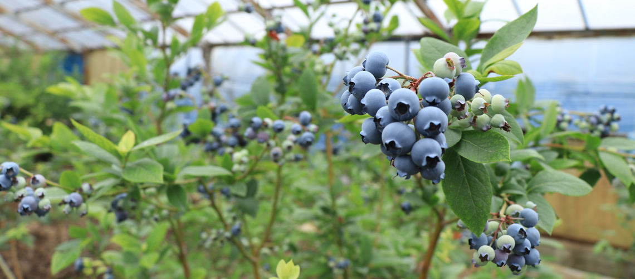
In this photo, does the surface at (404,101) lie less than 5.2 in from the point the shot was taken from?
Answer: no
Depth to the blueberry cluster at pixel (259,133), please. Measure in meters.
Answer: 0.393 m
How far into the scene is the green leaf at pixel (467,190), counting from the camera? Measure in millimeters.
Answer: 209 mm
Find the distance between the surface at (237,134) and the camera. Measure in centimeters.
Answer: 46.0 cm
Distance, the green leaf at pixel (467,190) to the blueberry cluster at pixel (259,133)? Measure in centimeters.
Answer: 22.7 cm
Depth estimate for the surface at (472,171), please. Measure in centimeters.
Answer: 21.1 cm
